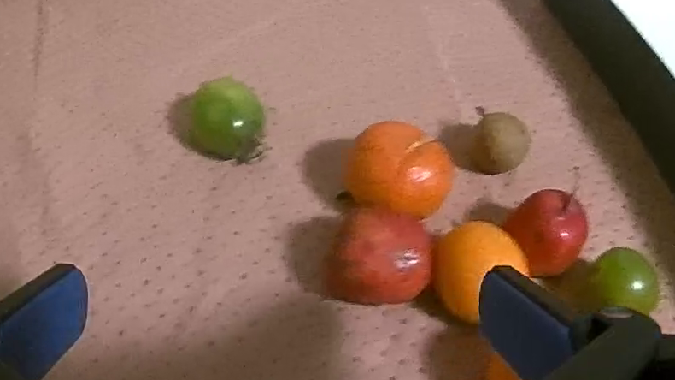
> If the small red fruit at (383, 252) and the green fruit at (226, 109) traded places in a tray, with the small red fruit at (383, 252) moving to where the green fruit at (226, 109) is, which way in the image would the small red fruit at (383, 252) move, left or right? Answer in JSON.
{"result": "left"}
> Suppose a toss meant for the orange fruit at (397, 168) hit the green fruit at (226, 109) instead. Did it go wide to the right or left of the target, as seen by the camera? Answer in JSON.
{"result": "left"}
